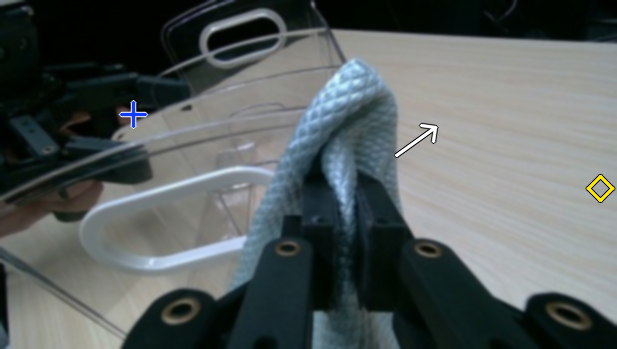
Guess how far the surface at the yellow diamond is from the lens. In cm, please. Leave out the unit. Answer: 21.7
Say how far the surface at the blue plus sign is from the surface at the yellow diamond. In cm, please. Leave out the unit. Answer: 34.4
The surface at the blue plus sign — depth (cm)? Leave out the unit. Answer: 24.6
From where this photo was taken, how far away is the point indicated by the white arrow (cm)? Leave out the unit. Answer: 31.4
